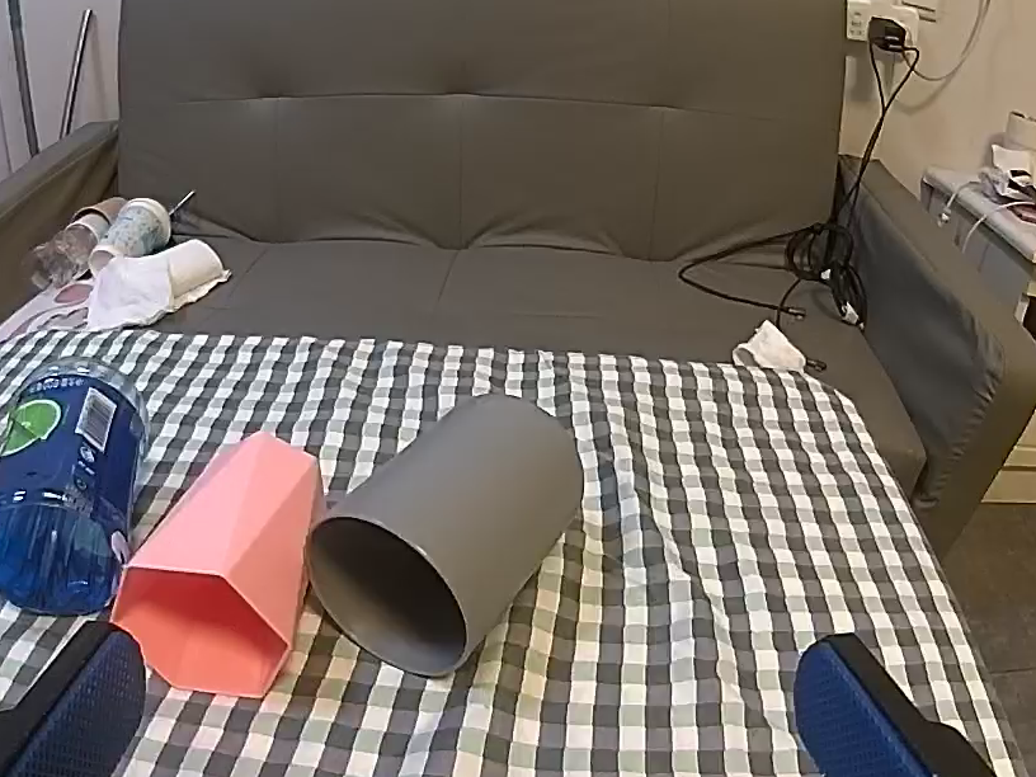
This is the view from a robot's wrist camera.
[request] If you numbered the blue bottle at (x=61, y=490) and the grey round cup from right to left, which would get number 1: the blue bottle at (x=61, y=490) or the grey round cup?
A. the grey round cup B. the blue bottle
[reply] A
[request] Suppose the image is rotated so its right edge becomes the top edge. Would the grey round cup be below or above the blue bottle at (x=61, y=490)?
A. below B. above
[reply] B
